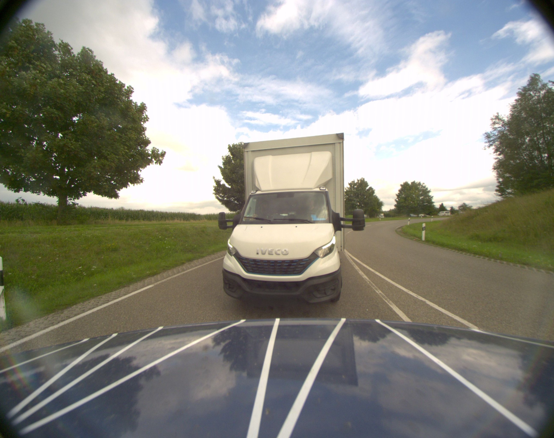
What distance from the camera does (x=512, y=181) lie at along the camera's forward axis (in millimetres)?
17953

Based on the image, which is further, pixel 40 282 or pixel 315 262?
pixel 40 282

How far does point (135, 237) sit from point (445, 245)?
50.0 ft

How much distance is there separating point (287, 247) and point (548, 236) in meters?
14.1

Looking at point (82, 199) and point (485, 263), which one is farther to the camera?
point (82, 199)

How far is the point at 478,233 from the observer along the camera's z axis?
13113mm

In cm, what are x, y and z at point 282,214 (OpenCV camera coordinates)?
(10, -15, 455)

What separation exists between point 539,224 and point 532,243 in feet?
6.63

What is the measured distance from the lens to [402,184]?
5970cm

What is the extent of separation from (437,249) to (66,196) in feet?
66.3

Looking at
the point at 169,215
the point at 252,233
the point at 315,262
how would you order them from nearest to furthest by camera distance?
the point at 315,262
the point at 252,233
the point at 169,215

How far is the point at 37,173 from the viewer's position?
9.38 metres

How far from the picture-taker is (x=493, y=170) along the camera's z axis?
18.5 m

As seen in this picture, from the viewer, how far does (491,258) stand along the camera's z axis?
798cm

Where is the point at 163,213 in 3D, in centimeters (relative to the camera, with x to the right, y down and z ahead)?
(-1709, -120, 2900)

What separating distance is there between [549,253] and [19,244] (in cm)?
1914

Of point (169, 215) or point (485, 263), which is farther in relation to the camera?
point (169, 215)

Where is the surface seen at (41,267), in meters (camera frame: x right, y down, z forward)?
(-6.42, 1.26, 5.28)

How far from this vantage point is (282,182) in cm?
426

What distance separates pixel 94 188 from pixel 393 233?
21.8 metres

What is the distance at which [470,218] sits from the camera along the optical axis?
16.5 meters

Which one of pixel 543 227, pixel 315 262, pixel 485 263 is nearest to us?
pixel 315 262

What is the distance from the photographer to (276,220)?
466 cm
